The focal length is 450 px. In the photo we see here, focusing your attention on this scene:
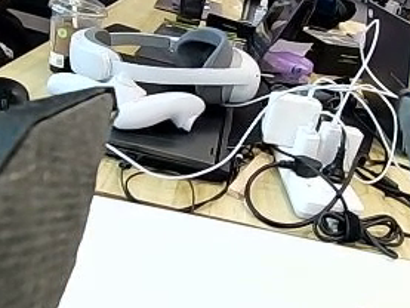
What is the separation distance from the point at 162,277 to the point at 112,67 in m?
0.312

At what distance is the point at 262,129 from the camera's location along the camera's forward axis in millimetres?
674

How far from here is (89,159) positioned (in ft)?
0.299

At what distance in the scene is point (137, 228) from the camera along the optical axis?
47.4 centimetres

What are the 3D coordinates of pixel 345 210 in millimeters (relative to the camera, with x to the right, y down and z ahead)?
(170, 69, 539)

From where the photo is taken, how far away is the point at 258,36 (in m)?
1.088

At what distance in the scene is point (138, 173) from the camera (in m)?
0.566

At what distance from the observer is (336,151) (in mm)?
605

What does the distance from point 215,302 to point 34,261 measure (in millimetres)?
355

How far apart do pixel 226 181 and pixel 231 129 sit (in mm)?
110

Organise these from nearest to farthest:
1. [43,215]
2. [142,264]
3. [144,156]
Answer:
[43,215] < [142,264] < [144,156]

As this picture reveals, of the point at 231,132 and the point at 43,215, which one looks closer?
the point at 43,215

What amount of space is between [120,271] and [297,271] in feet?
0.561

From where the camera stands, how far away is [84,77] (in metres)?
0.624

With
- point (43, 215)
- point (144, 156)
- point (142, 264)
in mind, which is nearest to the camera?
point (43, 215)

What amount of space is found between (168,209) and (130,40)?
1.351ft

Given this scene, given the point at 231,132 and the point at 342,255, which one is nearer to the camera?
the point at 342,255

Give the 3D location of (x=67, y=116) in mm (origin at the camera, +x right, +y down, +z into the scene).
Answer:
(-23, -7, 80)

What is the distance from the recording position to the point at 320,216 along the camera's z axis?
534mm

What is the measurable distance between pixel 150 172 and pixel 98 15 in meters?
0.328

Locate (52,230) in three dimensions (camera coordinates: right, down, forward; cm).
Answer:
(-2.4, 1.2, 7.9)

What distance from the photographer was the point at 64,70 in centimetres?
76.0

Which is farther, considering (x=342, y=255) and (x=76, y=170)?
(x=342, y=255)
